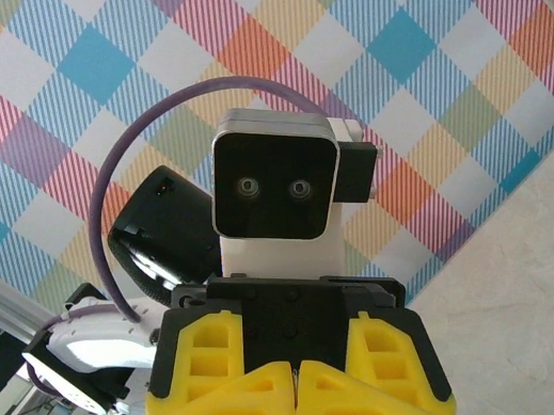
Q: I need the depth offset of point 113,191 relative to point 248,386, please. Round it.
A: 63 centimeters
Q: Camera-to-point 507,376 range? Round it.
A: 47 centimeters
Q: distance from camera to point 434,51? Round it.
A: 71 centimeters
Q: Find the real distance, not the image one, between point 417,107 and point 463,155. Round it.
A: 12 centimeters
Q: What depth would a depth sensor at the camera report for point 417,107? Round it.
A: 72 centimeters
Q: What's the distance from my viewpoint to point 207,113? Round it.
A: 70 centimeters
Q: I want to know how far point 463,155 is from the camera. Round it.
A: 75 centimeters
